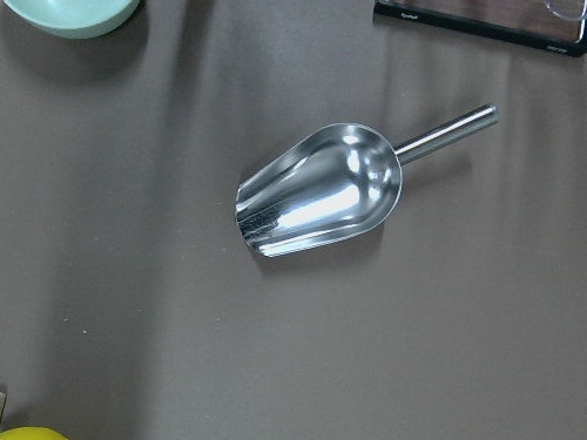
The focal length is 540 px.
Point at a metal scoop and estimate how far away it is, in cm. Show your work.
Position in the image: (332, 188)
Endpoints: (337, 124), (392, 207)
Size in the image = sqrt((392 - 337)^2 + (207 - 124)^2) = 100 px
Actual size ≈ 8.7 cm
Depth = focal length * actual size / size in the image = 540 * 8.7 / 100 = 47.0 cm
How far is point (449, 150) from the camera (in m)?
0.52
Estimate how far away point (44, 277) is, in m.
0.48
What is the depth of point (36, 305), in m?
0.48
